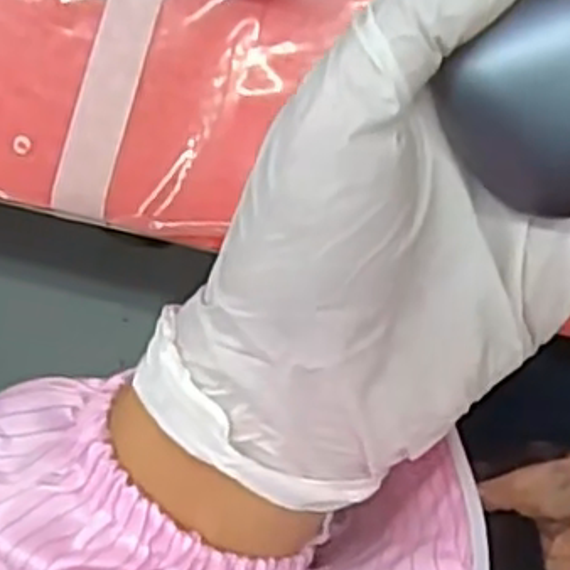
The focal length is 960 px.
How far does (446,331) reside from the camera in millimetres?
209

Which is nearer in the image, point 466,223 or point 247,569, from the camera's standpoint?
point 466,223

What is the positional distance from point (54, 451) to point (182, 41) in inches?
5.77

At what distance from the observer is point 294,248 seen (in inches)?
7.49

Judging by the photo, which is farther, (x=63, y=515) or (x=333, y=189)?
(x=63, y=515)

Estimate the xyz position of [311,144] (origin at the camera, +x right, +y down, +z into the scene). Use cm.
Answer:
(0.5, -2.8, 18.9)

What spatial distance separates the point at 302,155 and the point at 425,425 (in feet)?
0.22

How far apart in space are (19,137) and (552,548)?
0.725 feet

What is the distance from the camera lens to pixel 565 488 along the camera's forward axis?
0.908 ft

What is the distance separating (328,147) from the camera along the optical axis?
187 mm

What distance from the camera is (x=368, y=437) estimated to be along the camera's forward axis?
209mm

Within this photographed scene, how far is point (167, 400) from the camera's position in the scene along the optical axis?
0.694 ft

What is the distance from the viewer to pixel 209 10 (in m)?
0.32

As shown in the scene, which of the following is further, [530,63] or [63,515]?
[63,515]

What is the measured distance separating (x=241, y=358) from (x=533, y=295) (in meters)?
0.07

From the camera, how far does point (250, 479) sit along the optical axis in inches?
8.38

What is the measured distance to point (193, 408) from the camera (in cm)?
21.0

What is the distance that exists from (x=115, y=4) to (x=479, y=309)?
18.4 centimetres

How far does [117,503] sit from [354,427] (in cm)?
5.8

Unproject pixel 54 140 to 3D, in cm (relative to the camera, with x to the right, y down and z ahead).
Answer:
(-7.9, -5.0, 33.9)

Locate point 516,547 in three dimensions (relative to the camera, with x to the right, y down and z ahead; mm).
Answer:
(56, 62, 233)

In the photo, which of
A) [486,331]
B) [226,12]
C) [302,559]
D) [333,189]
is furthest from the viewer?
[226,12]

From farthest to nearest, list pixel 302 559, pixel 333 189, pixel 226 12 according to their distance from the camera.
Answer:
pixel 226 12, pixel 302 559, pixel 333 189
